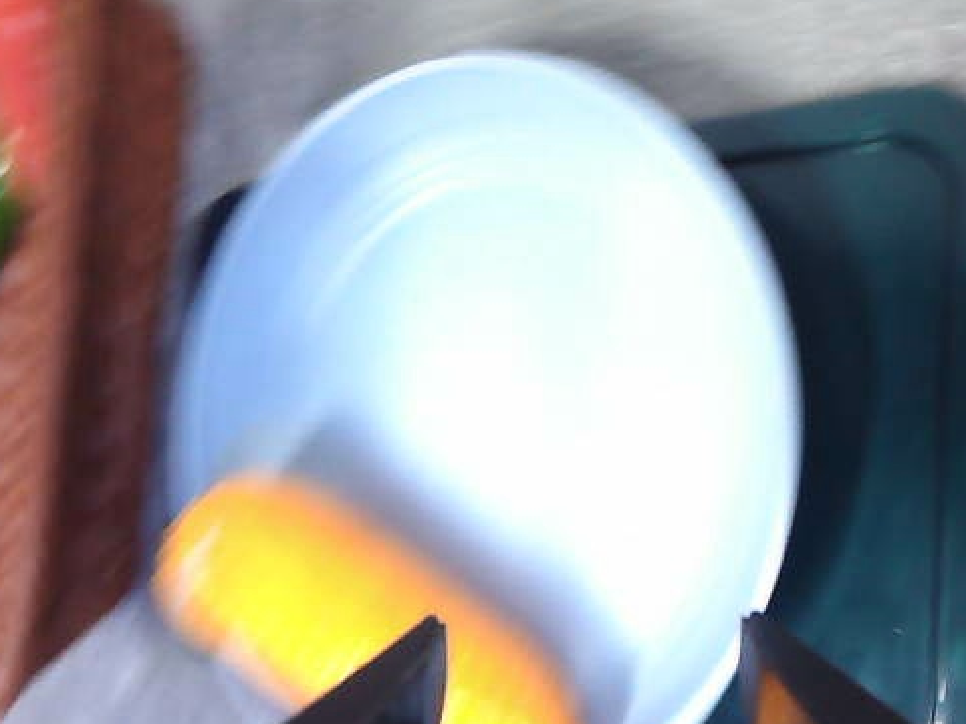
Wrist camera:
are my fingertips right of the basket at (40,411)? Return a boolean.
true
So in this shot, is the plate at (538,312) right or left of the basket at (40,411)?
right
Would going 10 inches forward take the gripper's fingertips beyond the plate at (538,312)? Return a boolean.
true
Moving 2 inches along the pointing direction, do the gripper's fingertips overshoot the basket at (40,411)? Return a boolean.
false
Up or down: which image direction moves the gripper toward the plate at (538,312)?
up
